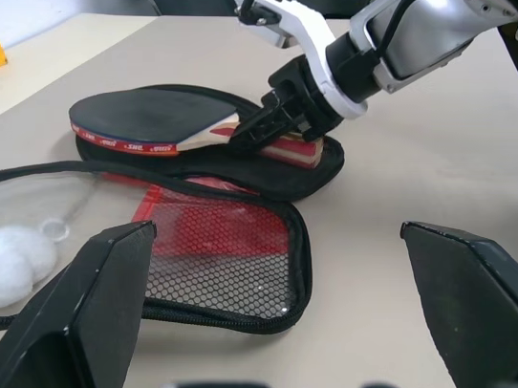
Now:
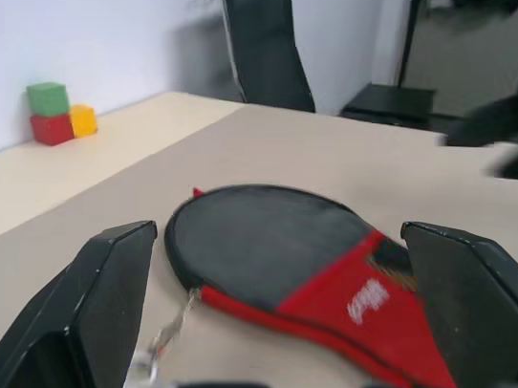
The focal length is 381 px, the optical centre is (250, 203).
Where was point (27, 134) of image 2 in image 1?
out of view
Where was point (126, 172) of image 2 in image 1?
[40, 94]
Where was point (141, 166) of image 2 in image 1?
[55, 87]
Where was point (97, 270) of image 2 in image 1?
on the gripper
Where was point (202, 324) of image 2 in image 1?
[110, 197]
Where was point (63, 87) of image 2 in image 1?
out of view
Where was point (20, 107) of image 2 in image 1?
out of view
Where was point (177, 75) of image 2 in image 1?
out of view
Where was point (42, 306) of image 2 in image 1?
on the gripper
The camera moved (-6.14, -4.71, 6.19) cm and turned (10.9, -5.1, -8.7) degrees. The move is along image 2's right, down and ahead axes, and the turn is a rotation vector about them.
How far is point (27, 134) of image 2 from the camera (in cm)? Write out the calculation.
Match in image 1: out of view, so can't triangulate
Estimated depth ≈ 65.5 cm
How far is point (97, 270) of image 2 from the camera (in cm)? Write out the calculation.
Match in image 1: it moves with the camera, so can't triangulate
Estimated depth ≈ 6.9 cm
